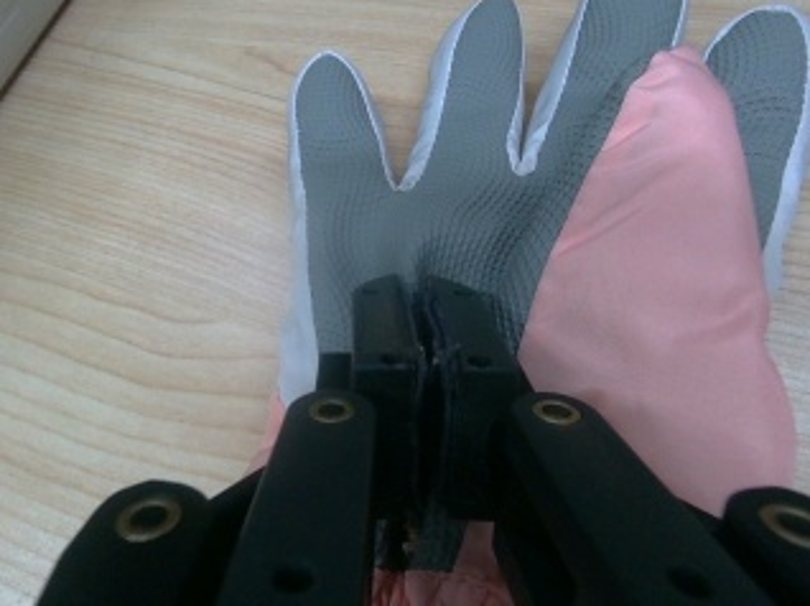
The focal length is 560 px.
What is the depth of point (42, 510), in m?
0.137
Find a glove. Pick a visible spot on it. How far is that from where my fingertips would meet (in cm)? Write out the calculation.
Where the fingertips would meet: pixel (399, 332), depth ≈ 11.2 cm
Glove: pixel (602, 217), depth ≈ 11.7 cm
Ahead = object depth - fingertip depth = 11.7 - 11.2 = 0.5 cm
Right of the fingertips ≈ 4.4 cm
Down from the fingertips ≈ -2.4 cm
Distance = √(ahead² + right² + down²) = √(0.5² + 4.4² + (-2.4)²) = 5.0 cm
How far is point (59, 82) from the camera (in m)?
0.201
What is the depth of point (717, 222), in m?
0.104
